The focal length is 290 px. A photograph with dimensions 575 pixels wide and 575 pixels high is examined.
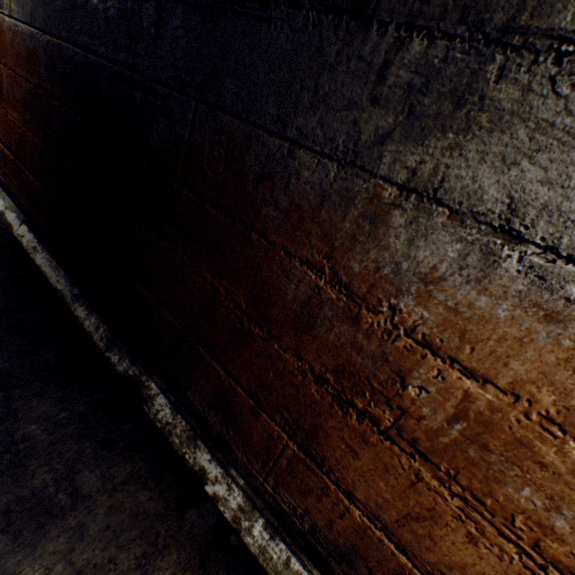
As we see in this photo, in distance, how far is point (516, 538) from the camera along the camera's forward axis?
2.46 feet

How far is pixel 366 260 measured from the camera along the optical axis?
86 cm

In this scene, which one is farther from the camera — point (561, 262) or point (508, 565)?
point (508, 565)

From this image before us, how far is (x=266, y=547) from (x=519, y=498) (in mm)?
1058

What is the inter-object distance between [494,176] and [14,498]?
1986 millimetres

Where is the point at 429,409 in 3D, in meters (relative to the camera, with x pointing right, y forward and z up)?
(0.41, 0.82, -0.35)

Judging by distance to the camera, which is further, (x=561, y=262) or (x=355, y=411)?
(x=355, y=411)

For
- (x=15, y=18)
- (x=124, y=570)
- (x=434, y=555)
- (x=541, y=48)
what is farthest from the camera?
(x=15, y=18)

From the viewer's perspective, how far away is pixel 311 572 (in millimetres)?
1185

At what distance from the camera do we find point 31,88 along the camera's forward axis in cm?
203

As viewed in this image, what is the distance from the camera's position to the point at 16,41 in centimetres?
205

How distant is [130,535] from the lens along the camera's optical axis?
1.19 m

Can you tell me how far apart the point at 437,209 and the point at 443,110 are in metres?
0.23

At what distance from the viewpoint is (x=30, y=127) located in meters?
2.16

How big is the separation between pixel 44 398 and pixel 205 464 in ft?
3.03

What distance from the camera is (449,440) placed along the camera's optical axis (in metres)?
0.80

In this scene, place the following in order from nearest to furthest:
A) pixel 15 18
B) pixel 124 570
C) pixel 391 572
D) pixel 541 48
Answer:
pixel 541 48 < pixel 391 572 < pixel 124 570 < pixel 15 18

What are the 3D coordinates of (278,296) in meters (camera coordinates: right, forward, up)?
(-0.04, 1.07, -0.03)

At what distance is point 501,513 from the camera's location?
0.76 meters

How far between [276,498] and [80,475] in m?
0.89

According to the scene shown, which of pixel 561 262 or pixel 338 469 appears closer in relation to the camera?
pixel 561 262

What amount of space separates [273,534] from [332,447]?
23.9 inches

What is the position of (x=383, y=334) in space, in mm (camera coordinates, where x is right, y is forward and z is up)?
(287, 863, -142)
